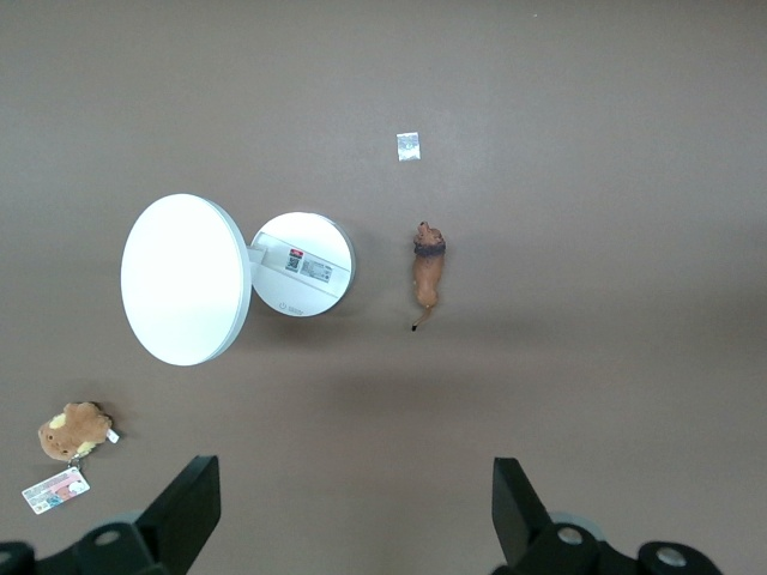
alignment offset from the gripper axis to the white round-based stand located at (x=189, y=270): left by 12.4 cm and up by 6.4 cm
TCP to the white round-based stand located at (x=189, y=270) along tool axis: 15.6 cm
